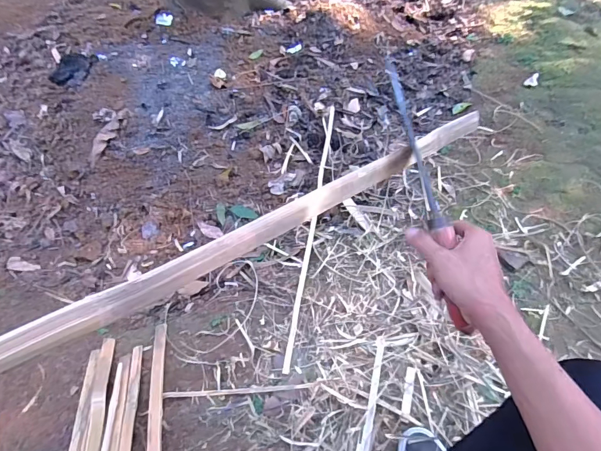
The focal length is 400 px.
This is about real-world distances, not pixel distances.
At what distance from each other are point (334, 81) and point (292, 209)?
46.16 inches

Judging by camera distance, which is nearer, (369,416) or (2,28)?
(369,416)

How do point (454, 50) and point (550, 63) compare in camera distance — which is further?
point (454, 50)

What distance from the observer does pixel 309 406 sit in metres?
0.79

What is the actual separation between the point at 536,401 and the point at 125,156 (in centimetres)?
123.7

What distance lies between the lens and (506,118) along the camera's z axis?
1.26m

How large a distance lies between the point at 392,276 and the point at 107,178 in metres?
0.91

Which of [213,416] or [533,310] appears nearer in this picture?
[213,416]

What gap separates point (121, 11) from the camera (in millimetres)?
1892

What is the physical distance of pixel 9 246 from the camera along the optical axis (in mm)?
1176

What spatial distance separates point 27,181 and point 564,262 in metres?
1.60

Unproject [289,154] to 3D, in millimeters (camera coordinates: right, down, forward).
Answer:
(-34, -218, 1231)

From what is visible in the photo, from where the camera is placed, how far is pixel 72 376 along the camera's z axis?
2.853 ft

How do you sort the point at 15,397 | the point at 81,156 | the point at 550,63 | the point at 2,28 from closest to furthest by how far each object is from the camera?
the point at 15,397, the point at 81,156, the point at 550,63, the point at 2,28

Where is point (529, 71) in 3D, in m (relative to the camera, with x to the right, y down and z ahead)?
(0.841, -0.561, 1.449)

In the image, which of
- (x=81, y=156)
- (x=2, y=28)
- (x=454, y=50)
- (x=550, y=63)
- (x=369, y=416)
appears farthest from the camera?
(x=2, y=28)

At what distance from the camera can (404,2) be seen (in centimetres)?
191.5

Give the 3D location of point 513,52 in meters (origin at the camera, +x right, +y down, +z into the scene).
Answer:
(0.837, -0.676, 1.556)

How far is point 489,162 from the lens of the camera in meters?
1.16

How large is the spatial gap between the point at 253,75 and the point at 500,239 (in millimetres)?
1000

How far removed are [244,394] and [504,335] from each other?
594mm

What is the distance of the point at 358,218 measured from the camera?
1.08m

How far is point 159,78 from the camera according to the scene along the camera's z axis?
1.41 meters
